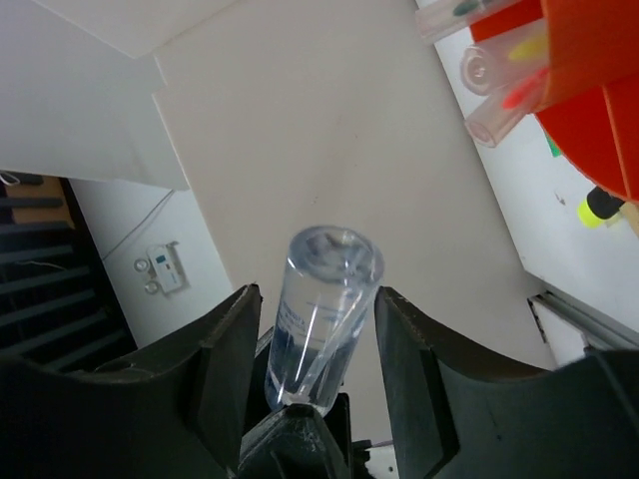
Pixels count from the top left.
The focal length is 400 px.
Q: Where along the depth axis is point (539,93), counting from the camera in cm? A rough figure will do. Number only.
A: 11
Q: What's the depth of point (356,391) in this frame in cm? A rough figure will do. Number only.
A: 77
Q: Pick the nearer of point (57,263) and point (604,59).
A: point (604,59)
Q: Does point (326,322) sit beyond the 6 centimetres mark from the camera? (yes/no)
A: yes
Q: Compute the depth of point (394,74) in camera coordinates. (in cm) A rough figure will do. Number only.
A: 75
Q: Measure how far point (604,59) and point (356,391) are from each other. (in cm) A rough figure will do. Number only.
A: 76
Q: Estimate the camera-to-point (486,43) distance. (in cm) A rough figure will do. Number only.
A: 10
